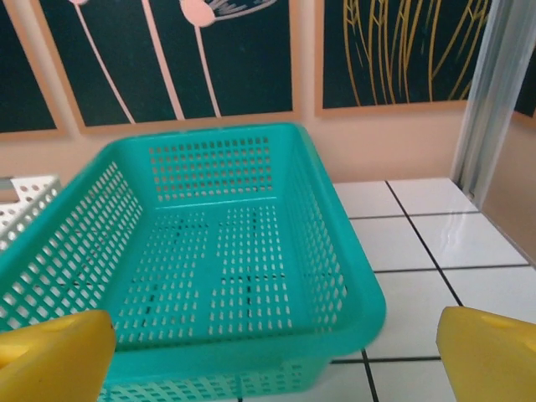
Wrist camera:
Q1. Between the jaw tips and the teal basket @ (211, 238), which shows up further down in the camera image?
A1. the jaw tips

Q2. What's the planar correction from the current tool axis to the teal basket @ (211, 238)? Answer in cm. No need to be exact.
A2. 7 to the left, 15 down

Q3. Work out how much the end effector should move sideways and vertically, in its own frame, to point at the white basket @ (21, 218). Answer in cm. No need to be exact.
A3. 26 to the left, 9 down

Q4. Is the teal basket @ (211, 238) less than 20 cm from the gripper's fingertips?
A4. no

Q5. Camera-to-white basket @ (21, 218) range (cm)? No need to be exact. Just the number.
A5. 34

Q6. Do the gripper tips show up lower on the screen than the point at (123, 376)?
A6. no

